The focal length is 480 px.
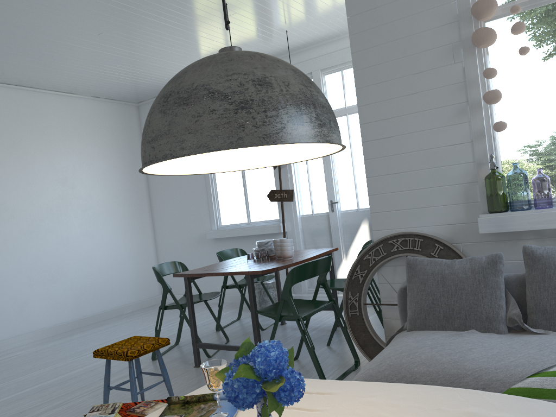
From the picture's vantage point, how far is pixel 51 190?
23.9ft

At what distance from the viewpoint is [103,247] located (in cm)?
795

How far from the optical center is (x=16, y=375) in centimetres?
519

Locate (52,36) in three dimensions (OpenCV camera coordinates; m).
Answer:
(-2.54, -2.03, 5.41)

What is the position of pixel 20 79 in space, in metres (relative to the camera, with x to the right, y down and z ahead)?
(-3.60, -1.92, 6.72)

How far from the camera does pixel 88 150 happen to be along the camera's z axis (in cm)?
788

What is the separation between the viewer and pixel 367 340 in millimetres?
3914

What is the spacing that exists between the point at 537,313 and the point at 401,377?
97 centimetres

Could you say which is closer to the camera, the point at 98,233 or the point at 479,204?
the point at 479,204

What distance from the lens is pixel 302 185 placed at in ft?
23.4

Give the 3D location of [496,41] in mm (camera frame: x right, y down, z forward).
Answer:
(1567, -1260, 3451)

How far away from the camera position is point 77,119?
7.77 meters

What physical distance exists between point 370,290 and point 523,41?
2507 mm

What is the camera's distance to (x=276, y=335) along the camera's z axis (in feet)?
18.2

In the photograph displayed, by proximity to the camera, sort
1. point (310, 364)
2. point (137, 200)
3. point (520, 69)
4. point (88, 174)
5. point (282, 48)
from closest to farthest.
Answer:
1. point (520, 69)
2. point (310, 364)
3. point (282, 48)
4. point (88, 174)
5. point (137, 200)

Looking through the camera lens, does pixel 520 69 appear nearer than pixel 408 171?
Yes

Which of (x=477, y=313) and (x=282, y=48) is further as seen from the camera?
(x=282, y=48)

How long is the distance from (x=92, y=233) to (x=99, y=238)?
0.16m

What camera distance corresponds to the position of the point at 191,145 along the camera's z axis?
1148mm

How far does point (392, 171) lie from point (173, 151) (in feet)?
9.70

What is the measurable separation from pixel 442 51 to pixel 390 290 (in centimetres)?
190

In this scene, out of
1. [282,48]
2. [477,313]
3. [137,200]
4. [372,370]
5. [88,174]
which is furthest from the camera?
[137,200]

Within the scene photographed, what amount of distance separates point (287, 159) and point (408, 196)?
2.37m
